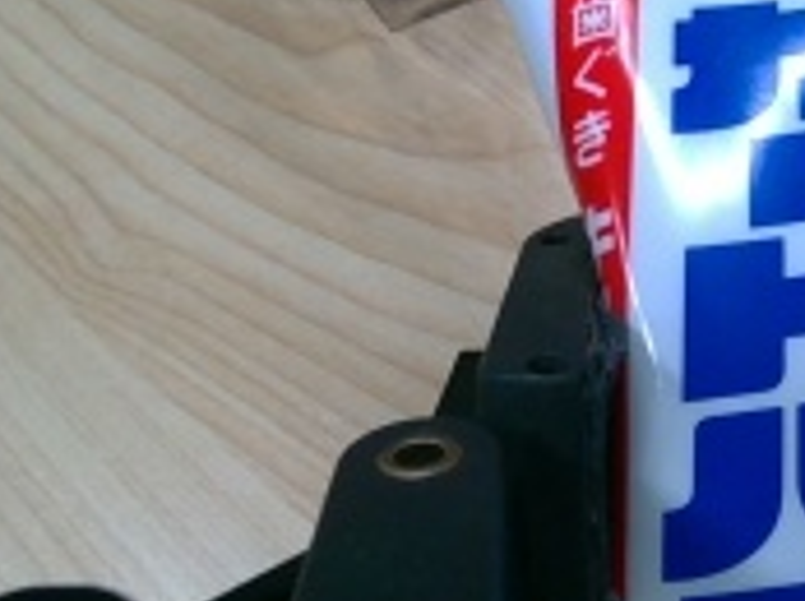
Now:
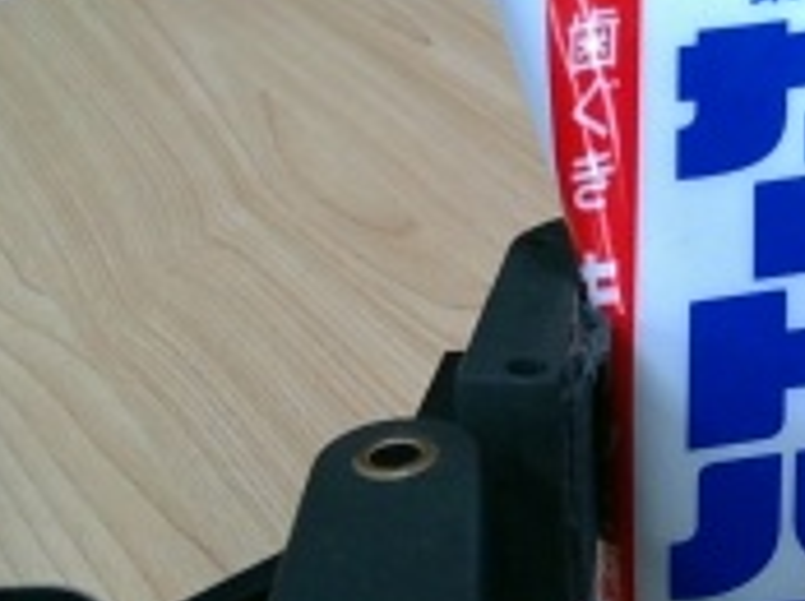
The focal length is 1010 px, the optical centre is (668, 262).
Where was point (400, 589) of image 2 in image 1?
on the gripper
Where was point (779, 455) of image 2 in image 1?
moved
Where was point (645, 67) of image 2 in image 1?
moved
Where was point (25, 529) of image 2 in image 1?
out of view
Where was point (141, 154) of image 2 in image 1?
out of view
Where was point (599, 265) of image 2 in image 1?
moved
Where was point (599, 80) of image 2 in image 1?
moved
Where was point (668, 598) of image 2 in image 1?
moved
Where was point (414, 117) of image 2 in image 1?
out of view
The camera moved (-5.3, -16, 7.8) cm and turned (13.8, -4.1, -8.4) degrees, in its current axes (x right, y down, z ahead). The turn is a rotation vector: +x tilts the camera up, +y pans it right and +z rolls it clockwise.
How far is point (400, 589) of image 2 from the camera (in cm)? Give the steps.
Same point in image 1: it moves with the camera, so can't triangulate
Estimated depth ≈ 5.9 cm
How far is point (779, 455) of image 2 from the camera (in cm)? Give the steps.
Same point in image 1: it moved, so can't triangulate
Estimated depth ≈ 8.4 cm
